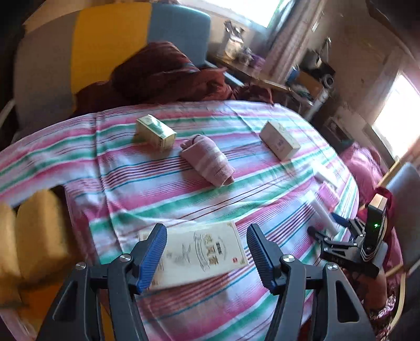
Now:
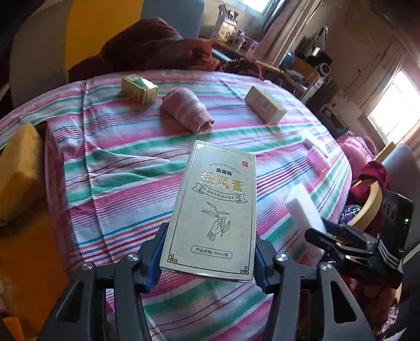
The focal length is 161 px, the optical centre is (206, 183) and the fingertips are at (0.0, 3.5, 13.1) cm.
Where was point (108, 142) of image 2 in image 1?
[132, 201]
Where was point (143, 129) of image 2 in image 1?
[165, 185]
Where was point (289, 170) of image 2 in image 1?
[303, 212]
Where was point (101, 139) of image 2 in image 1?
[124, 197]
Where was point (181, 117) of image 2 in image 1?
[203, 171]
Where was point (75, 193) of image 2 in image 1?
[107, 256]
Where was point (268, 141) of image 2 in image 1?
[283, 183]
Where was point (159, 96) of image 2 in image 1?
[177, 139]
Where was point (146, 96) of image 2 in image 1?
[165, 144]
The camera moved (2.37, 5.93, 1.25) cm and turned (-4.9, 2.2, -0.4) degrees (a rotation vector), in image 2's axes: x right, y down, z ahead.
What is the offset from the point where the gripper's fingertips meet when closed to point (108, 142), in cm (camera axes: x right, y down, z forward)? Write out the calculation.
Same point in image 1: (132, 201)
Lens distortion: too large to triangulate
Depth by eye ≈ 17.4 cm
Right of the camera ≈ -12.4 cm
Down from the camera ≈ -5.3 cm
From the fingertips = (right, down, depth) - fingertips = (-12.4, -5.3, 17.4) - (0.0, 3.5, 13.1) = (-12.4, -8.8, 4.3) cm
Between the fingers? no
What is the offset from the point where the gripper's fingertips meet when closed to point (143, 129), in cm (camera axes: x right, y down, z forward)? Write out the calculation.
Same point in image 1: (165, 185)
Lens distortion: too large to triangulate
Depth by eye ≈ 20.3 cm
Right of the camera ≈ -8.7 cm
Down from the camera ≈ -7.4 cm
From the fingertips = (right, down, depth) - fingertips = (-8.7, -7.4, 20.3) - (0.0, 3.5, 13.1) = (-8.7, -10.9, 7.2) cm
Between the fingers? no
